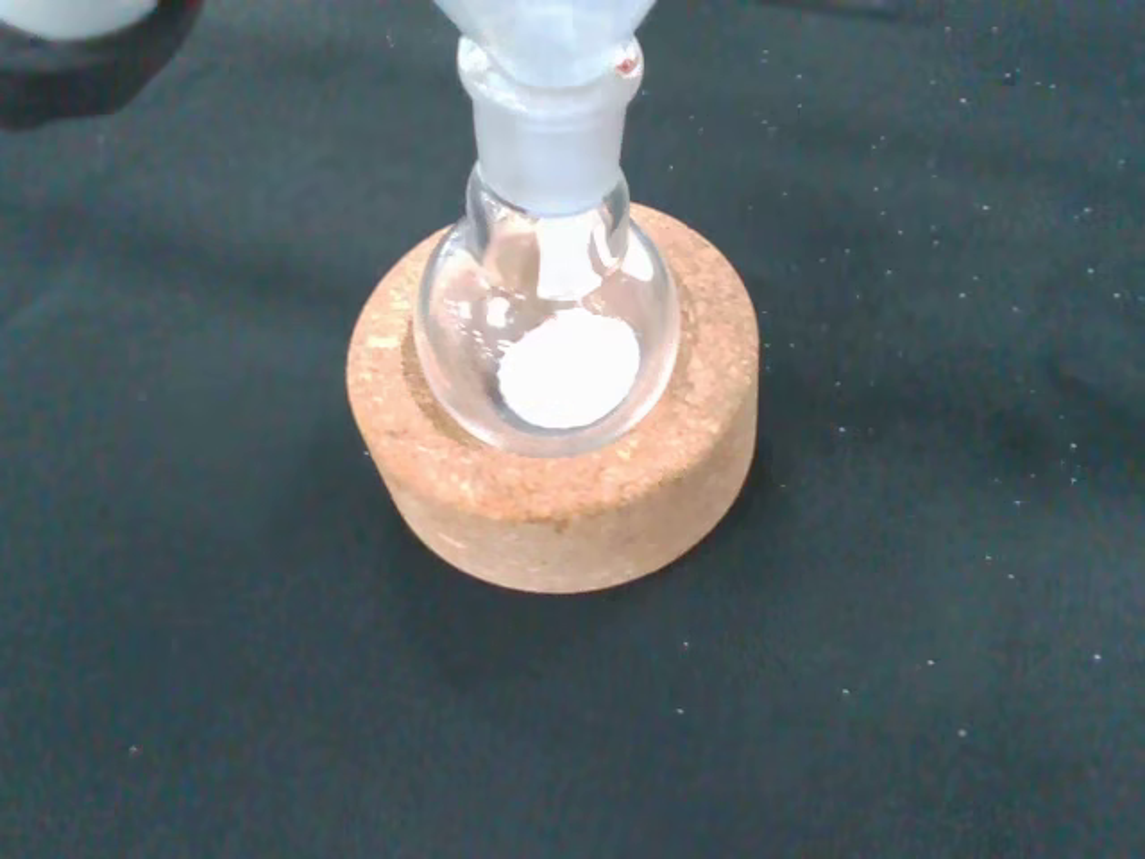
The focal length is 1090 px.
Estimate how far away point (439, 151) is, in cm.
28.3
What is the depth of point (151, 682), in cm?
20.7
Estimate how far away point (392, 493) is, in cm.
21.0
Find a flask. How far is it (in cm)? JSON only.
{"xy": [544, 323], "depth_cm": 18.6}
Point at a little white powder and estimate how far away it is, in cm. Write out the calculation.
Pixel: (568, 371)
Endpoints: (513, 411), (631, 329)
Size in the image = √((631 - 513)² + (411 - 329)²) = 144 px
Real size ≈ 2.5 cm
Distance = focal length × real size / size in the image = 1090 × 2.5 / 144 = 18.9 cm
